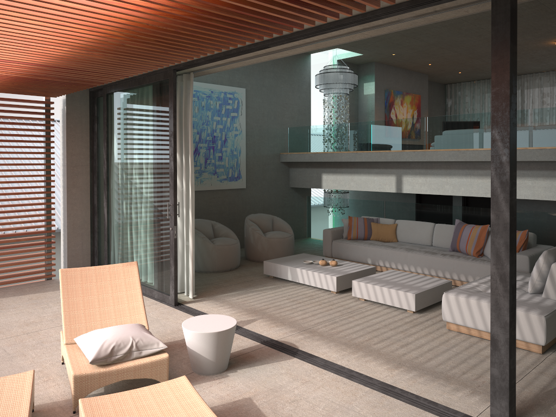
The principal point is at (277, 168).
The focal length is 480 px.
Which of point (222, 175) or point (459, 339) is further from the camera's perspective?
point (222, 175)

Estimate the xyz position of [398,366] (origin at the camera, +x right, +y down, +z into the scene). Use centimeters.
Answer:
(104, 171, 414)

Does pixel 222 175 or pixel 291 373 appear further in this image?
pixel 222 175

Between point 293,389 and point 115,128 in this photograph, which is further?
point 115,128

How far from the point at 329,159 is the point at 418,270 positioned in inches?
124

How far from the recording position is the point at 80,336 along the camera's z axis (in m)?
3.92

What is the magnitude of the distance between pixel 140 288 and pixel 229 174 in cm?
518

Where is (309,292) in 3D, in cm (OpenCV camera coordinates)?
(42, 169, 649)

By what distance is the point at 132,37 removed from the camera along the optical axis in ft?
12.5

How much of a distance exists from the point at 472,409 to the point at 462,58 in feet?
32.9

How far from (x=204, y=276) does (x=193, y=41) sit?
4438 mm

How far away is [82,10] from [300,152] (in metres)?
7.28

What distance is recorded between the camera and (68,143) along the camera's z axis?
293 inches

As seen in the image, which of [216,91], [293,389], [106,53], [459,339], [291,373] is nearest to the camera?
[293,389]

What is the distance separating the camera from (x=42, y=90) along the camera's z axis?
6602mm

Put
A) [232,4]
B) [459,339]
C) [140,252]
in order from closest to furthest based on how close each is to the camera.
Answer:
[232,4] < [459,339] < [140,252]

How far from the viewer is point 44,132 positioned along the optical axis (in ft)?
24.1

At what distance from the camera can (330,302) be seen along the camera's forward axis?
6.03 m

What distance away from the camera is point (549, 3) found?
303 inches

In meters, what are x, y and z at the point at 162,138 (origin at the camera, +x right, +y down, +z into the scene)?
(-1.46, -0.38, 6.09)

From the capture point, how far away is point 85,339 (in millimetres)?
3858

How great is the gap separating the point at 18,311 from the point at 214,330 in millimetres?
3175

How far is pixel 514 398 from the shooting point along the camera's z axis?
324 centimetres
